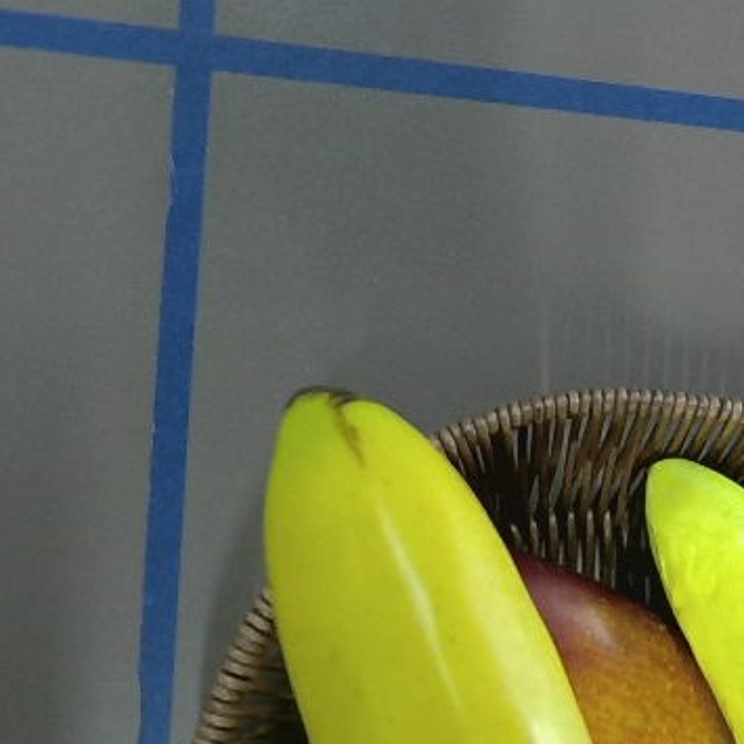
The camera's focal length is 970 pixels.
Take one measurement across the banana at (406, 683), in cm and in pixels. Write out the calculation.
Real size ≈ 3.9 cm
Edges: (305, 722), (546, 631)
Size in pixels = √((546 - 305)² + (722 - 631)²) = 258 px
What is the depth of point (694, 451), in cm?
27.4
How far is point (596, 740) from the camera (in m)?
0.235
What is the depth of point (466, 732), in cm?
13.1
